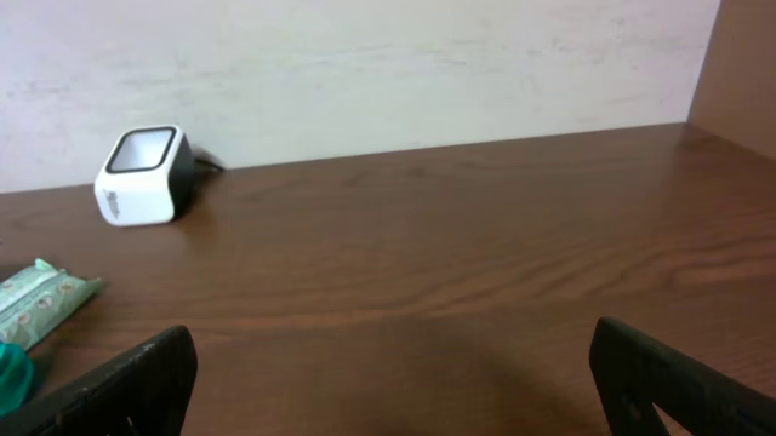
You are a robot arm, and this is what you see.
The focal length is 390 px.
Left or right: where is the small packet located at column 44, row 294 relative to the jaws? Left.
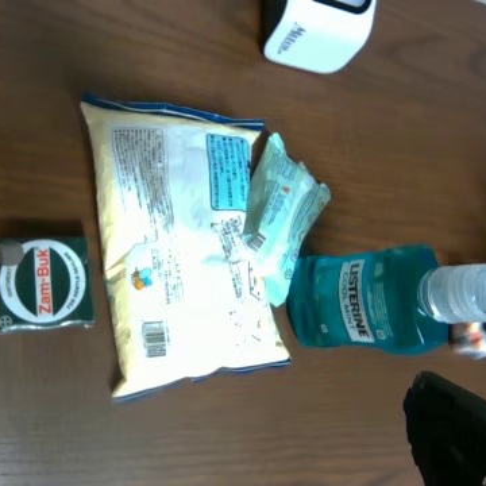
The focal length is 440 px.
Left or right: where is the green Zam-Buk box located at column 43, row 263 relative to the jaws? Left.
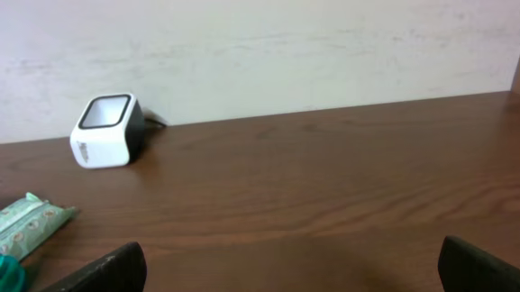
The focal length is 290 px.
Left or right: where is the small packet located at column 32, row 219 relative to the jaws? Left.
